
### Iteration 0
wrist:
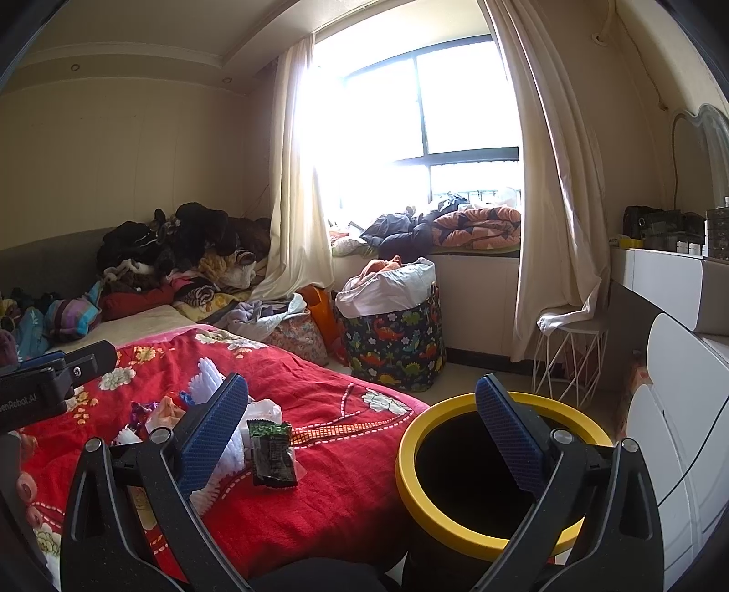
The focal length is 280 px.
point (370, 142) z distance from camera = 2.43 m
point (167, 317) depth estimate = 1.12 m

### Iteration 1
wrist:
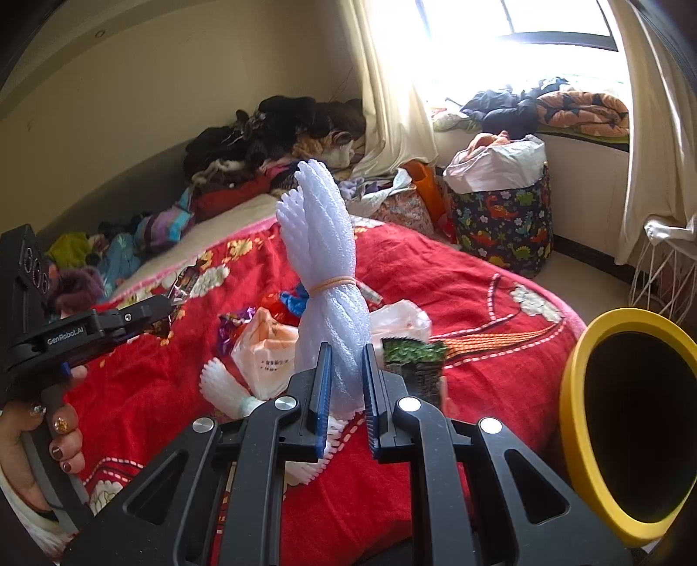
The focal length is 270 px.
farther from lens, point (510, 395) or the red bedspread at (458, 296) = the red bedspread at (458, 296)
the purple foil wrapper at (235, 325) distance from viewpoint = 0.30 m
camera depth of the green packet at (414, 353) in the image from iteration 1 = 0.19 m
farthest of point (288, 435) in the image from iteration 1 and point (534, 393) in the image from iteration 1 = point (534, 393) in the image from iteration 1
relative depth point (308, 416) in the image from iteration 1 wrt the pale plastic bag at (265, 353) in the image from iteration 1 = -0.13 m
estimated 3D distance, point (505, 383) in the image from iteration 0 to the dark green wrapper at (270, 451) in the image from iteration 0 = 1.37 m
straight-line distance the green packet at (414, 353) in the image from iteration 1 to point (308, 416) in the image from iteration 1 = 0.13 m
